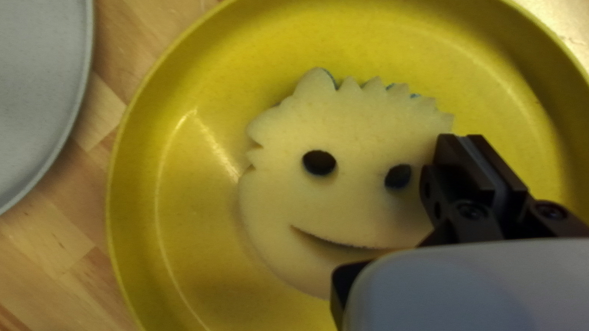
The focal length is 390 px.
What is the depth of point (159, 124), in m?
0.20
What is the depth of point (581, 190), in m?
0.20
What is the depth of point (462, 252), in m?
0.08
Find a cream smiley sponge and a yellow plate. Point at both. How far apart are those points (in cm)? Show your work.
Cream smiley sponge: pixel (333, 212), depth ≈ 17.2 cm
Yellow plate: pixel (394, 20), depth ≈ 18.8 cm
Gap across the image ≈ 9.5 cm
Depth gap = 18.8 - 17.2 = 1.6 cm
Total distance = √(gap across the image² + depth gap²) = √(9.5² + 1.6²) = 9.6 cm
